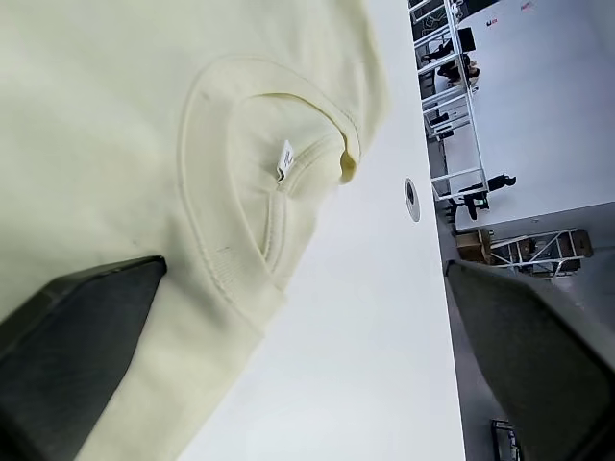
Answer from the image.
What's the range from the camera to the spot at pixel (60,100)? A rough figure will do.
~8 cm
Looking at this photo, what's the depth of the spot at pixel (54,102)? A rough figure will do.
~8 cm
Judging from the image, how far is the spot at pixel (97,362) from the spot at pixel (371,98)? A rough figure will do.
~26 cm
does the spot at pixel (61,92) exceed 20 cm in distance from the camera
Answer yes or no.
No
